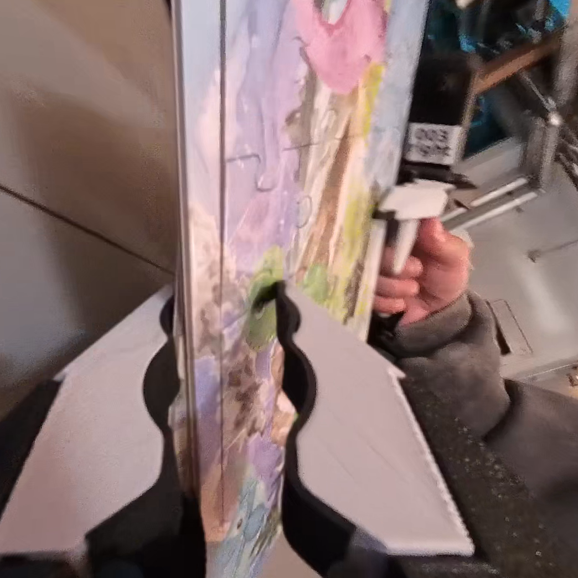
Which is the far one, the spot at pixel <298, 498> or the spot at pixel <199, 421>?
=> I think the spot at pixel <199, 421>.
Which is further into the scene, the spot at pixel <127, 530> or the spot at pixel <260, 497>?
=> The spot at pixel <260, 497> is farther.
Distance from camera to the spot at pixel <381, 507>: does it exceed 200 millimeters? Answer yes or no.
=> no
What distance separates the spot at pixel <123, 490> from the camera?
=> 65 millimeters.
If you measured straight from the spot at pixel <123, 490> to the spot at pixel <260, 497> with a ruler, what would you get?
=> approx 123 millimeters
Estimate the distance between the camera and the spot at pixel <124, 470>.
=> Close to 68 millimeters.
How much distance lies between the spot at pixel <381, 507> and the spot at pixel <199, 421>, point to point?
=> Just about 69 millimeters.
